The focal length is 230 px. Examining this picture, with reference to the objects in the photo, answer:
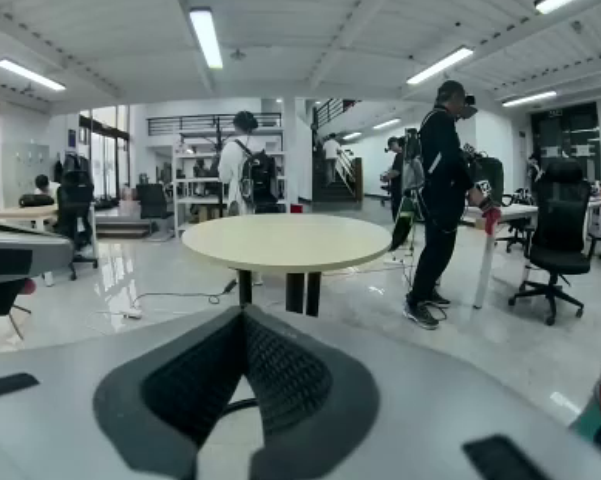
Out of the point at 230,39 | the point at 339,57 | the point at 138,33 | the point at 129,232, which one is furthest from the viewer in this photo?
the point at 129,232

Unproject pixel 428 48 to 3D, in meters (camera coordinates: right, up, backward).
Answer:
(2.042, 2.611, -2.637)

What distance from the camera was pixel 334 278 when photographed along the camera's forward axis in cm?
248.7

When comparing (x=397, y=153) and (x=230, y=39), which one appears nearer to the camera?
(x=230, y=39)

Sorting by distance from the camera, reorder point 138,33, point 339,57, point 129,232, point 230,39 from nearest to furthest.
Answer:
1. point 138,33
2. point 230,39
3. point 339,57
4. point 129,232

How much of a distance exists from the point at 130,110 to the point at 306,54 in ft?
12.656

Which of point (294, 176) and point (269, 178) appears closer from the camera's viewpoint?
point (269, 178)

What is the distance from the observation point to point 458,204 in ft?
4.918

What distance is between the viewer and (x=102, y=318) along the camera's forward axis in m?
1.366

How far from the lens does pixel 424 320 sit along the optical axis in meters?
1.681

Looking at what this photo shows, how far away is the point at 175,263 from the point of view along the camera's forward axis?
2.608m

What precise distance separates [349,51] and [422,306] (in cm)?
321.8

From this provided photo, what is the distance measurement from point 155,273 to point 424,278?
2.511 meters

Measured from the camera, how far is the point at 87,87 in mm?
2366

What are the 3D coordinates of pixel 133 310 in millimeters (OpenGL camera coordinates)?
(-1264, -619, -1553)

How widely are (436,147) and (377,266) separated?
63.98 inches

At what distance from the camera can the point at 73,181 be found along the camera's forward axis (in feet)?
5.308

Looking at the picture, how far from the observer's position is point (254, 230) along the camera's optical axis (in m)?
1.146

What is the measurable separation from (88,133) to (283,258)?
5.568m

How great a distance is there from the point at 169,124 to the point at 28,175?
9.901 ft

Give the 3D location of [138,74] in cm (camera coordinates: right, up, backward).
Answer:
(-252.8, 262.2, -255.8)

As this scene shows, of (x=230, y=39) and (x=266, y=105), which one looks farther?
(x=266, y=105)

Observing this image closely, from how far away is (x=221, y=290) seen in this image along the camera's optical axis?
2.078 metres
